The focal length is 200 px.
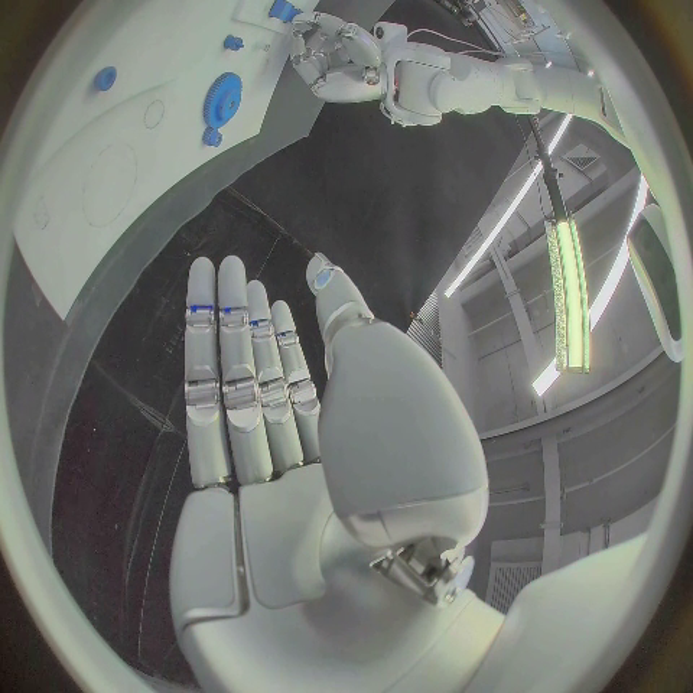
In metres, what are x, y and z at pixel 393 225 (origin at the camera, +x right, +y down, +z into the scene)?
(0.272, -0.485, 0.897)

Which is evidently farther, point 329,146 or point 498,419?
point 498,419

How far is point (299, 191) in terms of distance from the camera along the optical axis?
0.769 meters

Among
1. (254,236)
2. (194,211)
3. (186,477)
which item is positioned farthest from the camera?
(254,236)

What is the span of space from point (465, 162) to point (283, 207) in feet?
3.057

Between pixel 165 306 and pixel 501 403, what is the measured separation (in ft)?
10.534

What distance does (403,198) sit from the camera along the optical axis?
81.5 cm

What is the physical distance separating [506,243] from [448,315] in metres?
1.416

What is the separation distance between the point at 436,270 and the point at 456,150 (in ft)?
1.856

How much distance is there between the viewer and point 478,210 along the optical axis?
851 millimetres

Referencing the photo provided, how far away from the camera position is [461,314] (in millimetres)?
2715

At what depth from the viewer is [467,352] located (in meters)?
2.432

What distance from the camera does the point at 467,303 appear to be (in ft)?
9.414

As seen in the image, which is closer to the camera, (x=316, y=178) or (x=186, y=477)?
(x=186, y=477)

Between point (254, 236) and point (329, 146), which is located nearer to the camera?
point (329, 146)

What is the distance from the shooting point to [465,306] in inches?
113.88

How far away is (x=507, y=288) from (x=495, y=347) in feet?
2.342

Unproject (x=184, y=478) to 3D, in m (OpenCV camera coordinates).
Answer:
(-0.556, 0.381, 0.503)

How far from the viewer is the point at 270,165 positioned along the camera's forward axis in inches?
26.85

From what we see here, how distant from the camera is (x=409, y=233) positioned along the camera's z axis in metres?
0.923

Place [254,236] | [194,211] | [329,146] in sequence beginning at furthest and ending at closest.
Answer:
[254,236] > [329,146] > [194,211]

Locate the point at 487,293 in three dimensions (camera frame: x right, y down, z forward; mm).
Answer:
(2408, -678, 2608)

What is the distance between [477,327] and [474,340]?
17.9 centimetres
